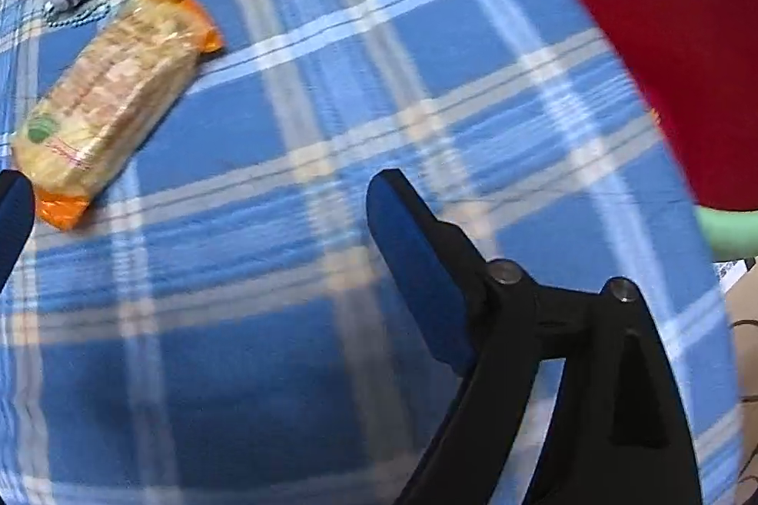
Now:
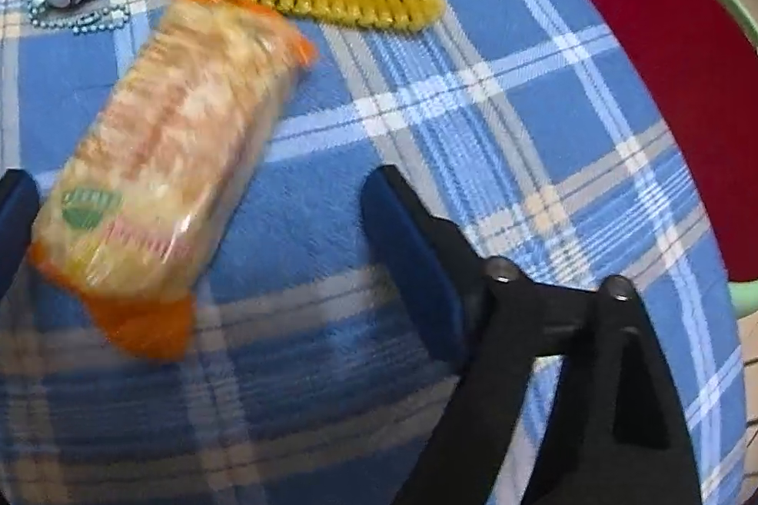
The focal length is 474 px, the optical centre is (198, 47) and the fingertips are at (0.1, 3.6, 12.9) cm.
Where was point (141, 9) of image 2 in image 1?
[117, 2]
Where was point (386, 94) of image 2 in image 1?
[279, 36]
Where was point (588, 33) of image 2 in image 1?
out of view
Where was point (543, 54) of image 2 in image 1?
out of view
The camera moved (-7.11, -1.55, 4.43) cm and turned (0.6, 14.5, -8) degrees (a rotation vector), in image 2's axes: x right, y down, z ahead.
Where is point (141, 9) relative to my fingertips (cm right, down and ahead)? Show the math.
In image 1: (117, 2)
Lens distortion: small
Corrected for the turn = (117, 2) rotated by (-0.6, -14.5, 8) degrees = (-7, -17)
Disparity in x = -7 − 141 = -148 px
Pixels from centre = -7 − 198 = -205 px
Depth = (focal length × move right − pixels from centre × move ahead) ÷ disparity = (474 × (-7.11) − (-205) × 4.43) ÷ (-148) = (-3370.14 − (-908.15)) ÷ (-148) = -2461.99 ÷ (-148) = 16.6 cm
Right of the camera = (x − centre x) × depth ÷ focal length = (141 − 198) × 16.6 ÷ 474 = -2.0 cm
Down from the camera = (y − centre y) × depth ÷ focal length = (9 − 47) × 16.6 ÷ 474 = -1.3 cm
From the fingertips = (right, down, depth) − fingertips = (-2.0, -1.3, 16.6) − (0.1, 3.6, 12.9) = (-2.1, -4.9, 3.7) cm
If I closed now, would that point be between the fingertips? no
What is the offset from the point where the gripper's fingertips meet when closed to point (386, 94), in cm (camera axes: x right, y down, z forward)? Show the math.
In image 1: (279, 36)
Lens distortion: small
Corrected for the turn = (279, 36) rotated by (-0.6, -14.5, 8) degrees = (159, 44)
Disparity in x = 159 − 386 = -227 px
Pixels from centre = 159 − 198 = -39 px
Depth = (focal length × move right − pixels from centre × move ahead) ÷ disparity = (474 × (-7.11) − (-39) × 4.43) ÷ (-227) = (-3370.14 − (-172.77)) ÷ (-227) = -3197.37 ÷ (-227) = 14.1 cm
Right of the camera ≈ 6.0 cm
Down from the camera ≈ 1.5 cm
From the fingertips = (right, down, depth) − fingertips = (6.0, 1.5, 14.1) − (0.1, 3.6, 12.9) = (5.9, -2.1, 1.2) cm
If I closed now, would that point be between the fingertips? no
